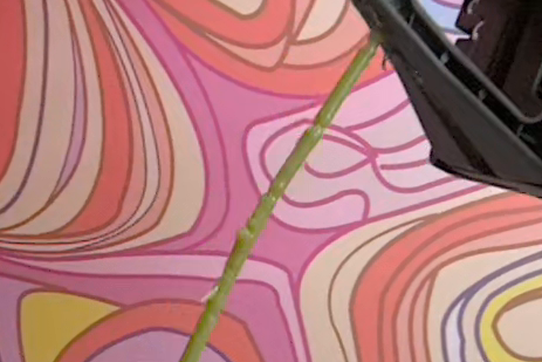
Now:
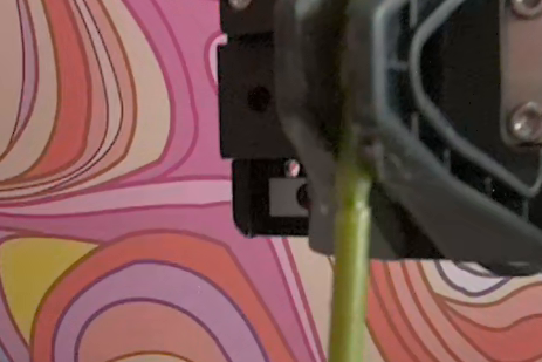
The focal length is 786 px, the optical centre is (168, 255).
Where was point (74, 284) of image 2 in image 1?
[91, 343]
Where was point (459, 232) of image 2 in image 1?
[504, 160]
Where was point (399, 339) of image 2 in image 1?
out of view
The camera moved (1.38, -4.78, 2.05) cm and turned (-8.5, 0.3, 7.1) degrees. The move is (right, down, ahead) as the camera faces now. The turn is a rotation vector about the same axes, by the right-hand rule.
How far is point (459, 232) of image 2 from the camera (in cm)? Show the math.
Same point in image 1: (504, 160)
Lens distortion: small, but non-square pixels can throw off triangulation
Estimated depth ≈ 14.1 cm
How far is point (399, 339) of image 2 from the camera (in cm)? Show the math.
Same point in image 1: out of view, so can't triangulate
Estimated depth ≈ 67.3 cm
